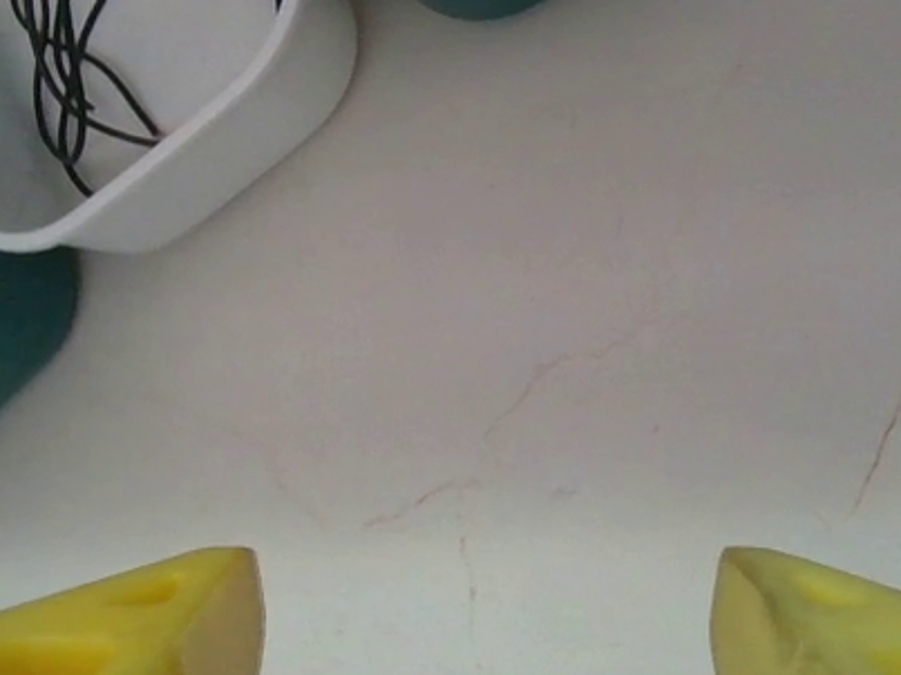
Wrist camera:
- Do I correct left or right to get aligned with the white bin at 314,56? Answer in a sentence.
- To line up with the white bin at 314,56, the gripper must shift left.
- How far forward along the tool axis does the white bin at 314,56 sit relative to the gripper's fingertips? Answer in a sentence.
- Along the gripper's pointing direction, the white bin at 314,56 lies ahead of the fingertips by 22.7 centimeters.
